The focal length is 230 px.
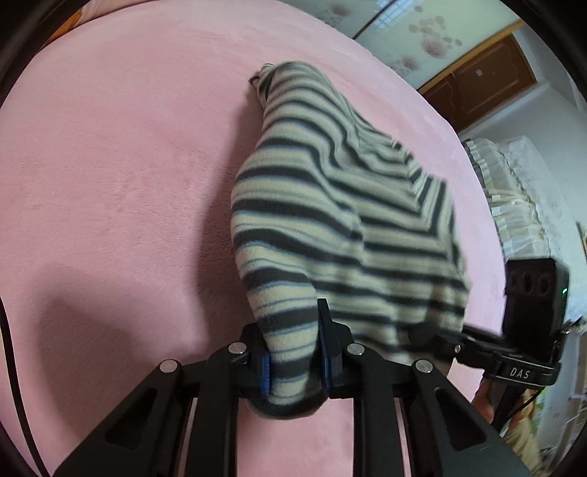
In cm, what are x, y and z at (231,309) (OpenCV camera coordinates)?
(-3.9, 4.0, 13.8)

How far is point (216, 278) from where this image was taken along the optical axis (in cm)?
14.0

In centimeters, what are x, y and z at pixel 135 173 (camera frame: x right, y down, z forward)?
(-11.7, -5.6, 13.3)

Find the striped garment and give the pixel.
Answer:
[341, 228]

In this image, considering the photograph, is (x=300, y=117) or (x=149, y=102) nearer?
(x=300, y=117)

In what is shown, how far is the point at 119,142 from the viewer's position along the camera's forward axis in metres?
0.130

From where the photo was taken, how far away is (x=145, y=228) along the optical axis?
0.416 feet

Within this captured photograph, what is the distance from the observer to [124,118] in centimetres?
13.6

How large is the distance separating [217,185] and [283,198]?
0.083m

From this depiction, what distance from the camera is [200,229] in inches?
5.77

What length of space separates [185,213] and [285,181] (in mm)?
82

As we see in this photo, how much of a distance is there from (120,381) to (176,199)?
130 millimetres

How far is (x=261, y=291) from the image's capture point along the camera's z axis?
0.088 m

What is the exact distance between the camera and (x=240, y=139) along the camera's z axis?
7.45 inches

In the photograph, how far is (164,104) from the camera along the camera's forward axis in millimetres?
161

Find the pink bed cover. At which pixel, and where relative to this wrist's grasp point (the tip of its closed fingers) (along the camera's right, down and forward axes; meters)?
(121,176), offset (-0.126, -0.088, -0.005)

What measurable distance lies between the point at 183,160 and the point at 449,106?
9.983ft

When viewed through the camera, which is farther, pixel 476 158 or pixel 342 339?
pixel 476 158

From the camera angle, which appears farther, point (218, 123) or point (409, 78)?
point (409, 78)
